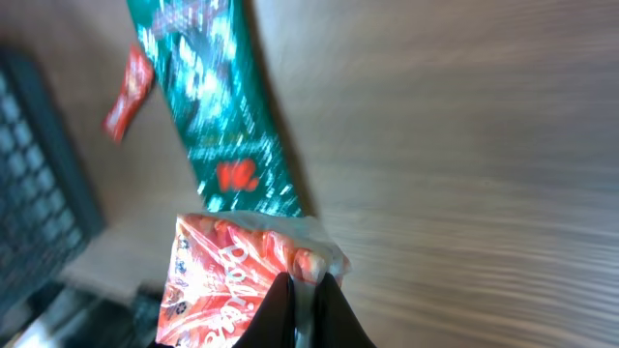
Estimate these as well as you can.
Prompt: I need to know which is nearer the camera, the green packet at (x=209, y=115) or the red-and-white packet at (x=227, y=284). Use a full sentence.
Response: When the green packet at (x=209, y=115) and the red-and-white packet at (x=227, y=284) are compared by distance to the camera, the closer is the red-and-white packet.

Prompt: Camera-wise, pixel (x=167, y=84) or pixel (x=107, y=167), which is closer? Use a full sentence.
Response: Between pixel (x=167, y=84) and pixel (x=107, y=167), the one more in the foreground is pixel (x=167, y=84).

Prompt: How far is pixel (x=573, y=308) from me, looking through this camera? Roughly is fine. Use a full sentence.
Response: The camera sees pixel (x=573, y=308) at a depth of 0.25 meters.

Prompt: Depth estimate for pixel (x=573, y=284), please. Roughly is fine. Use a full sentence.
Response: Looking through the camera, pixel (x=573, y=284) is about 0.24 meters away.

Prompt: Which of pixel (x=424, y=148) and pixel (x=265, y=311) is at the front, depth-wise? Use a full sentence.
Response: Between pixel (x=424, y=148) and pixel (x=265, y=311), the lens is nearest to pixel (x=265, y=311).

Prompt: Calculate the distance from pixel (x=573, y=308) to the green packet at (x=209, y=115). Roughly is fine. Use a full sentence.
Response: The distance from pixel (x=573, y=308) to the green packet at (x=209, y=115) is 0.36 meters.

